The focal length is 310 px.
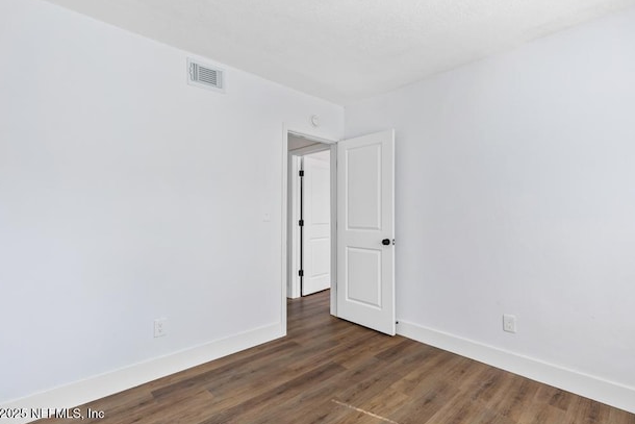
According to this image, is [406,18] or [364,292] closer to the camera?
[406,18]

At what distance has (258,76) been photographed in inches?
119

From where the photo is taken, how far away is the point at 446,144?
9.60 feet

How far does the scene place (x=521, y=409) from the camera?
1.99m

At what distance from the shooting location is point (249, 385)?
2.28 m

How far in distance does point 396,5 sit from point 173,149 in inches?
75.1

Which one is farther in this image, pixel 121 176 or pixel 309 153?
pixel 309 153

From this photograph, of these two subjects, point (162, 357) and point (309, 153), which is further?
point (309, 153)

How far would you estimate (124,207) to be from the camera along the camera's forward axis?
2.27 metres

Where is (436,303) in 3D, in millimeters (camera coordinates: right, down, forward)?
(1139, 875, 2970)

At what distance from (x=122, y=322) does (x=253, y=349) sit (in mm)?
1137

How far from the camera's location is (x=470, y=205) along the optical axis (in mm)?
2754

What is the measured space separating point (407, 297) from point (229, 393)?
1884 millimetres

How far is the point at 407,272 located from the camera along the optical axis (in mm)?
3215

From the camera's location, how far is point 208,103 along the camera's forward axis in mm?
2698

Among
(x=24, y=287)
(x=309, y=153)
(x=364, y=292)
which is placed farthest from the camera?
(x=309, y=153)

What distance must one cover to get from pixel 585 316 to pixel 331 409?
186 centimetres

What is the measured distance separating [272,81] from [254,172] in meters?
0.95

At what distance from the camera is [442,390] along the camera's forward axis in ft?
7.26

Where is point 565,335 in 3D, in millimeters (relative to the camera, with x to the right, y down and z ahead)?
(1782, 889, 2223)

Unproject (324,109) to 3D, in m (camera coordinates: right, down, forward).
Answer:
(0.08, -1.19, 3.64)

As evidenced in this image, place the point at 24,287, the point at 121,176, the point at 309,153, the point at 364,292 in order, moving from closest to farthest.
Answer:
the point at 24,287 < the point at 121,176 < the point at 364,292 < the point at 309,153

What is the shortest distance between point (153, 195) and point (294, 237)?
2458 millimetres
